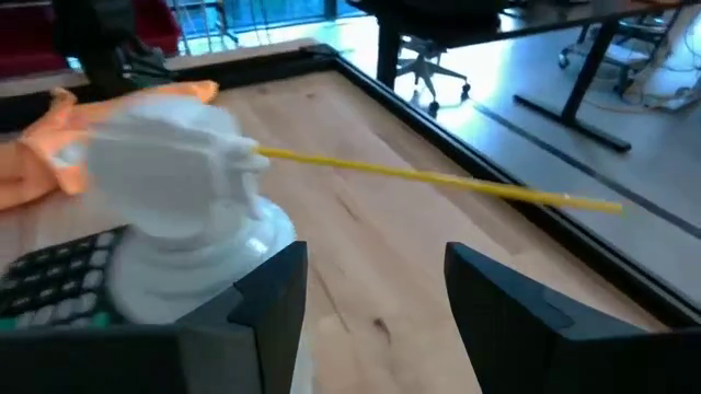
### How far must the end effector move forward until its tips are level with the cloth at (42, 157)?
25.8 cm

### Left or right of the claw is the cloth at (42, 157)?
left

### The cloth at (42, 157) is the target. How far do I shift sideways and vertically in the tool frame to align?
left: 33.1 cm; down: 3.4 cm

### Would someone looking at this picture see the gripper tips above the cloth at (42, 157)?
no

